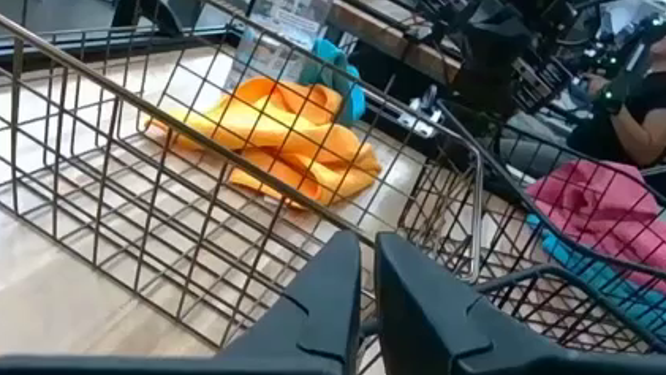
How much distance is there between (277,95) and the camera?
55.0 cm

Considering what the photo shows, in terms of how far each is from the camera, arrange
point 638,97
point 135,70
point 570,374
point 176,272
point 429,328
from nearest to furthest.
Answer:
point 570,374, point 429,328, point 176,272, point 135,70, point 638,97

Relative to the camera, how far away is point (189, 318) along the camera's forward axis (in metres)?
0.296

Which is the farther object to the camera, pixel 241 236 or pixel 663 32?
pixel 663 32

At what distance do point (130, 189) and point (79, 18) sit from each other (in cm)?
313.0

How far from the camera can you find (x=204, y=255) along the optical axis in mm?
346

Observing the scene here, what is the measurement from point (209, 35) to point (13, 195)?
490 mm

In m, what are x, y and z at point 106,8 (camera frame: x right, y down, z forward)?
(-1.500, -1.185, 3.314)

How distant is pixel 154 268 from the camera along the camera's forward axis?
0.316m

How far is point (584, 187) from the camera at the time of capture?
0.639m

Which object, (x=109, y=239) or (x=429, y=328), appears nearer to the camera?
(x=429, y=328)

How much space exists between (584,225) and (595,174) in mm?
76

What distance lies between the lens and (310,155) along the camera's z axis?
497 millimetres

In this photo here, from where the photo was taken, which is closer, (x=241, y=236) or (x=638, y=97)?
(x=241, y=236)

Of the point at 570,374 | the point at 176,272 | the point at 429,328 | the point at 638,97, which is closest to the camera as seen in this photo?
the point at 570,374

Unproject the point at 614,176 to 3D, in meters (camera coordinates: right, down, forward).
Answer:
(0.348, -0.014, 0.637)

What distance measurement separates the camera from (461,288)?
78 millimetres

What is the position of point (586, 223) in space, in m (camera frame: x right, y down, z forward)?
(0.302, 0.043, 0.617)

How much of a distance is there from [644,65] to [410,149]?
66.28 inches

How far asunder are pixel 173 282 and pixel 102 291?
43mm

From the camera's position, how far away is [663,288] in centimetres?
53.5

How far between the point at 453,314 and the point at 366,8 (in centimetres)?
197.1

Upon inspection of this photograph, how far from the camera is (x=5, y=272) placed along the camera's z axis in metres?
0.266
